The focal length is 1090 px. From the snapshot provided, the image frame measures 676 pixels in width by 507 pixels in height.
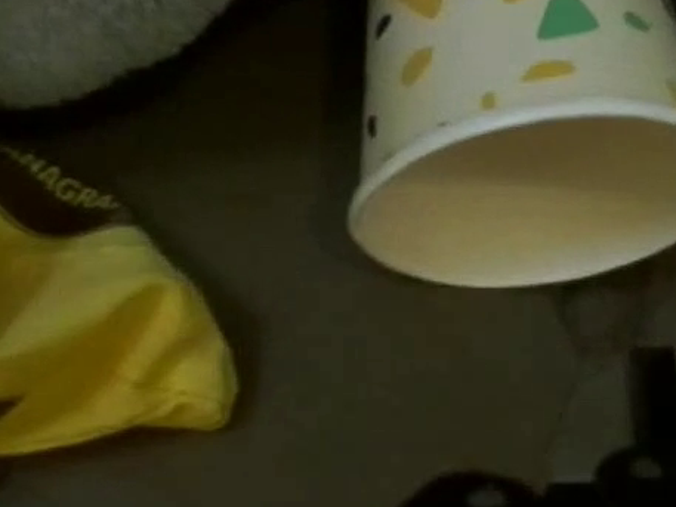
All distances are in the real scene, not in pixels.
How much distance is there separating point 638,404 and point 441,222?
13.3 cm

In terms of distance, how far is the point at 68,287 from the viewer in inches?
9.73

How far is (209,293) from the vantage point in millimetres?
292

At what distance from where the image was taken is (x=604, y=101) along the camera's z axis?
213 millimetres

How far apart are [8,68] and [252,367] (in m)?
0.088

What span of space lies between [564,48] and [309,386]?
4.35 inches

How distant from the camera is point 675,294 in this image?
29.1 cm

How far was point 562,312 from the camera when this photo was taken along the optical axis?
28.9 cm

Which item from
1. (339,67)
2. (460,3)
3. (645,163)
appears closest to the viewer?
(460,3)

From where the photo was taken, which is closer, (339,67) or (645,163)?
(645,163)

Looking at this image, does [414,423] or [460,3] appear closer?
[460,3]

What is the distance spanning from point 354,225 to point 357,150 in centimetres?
6.0

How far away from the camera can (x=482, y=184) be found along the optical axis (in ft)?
0.902

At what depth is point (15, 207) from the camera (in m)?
0.255

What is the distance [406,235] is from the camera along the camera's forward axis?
0.872ft

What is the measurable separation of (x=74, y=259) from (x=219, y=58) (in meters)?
0.085

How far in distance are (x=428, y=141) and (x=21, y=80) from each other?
0.091 metres

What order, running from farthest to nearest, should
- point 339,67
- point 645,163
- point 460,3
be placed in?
point 339,67 > point 645,163 > point 460,3

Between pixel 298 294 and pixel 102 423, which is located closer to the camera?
pixel 102 423

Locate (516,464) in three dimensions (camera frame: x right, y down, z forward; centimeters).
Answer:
(4.4, 5.3, 26.9)

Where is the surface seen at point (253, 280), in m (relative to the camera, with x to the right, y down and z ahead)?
(-0.021, 0.007, 0.293)

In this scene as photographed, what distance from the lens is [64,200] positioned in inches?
10.42

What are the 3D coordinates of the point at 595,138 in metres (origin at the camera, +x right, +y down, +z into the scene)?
(0.064, -0.029, 0.268)
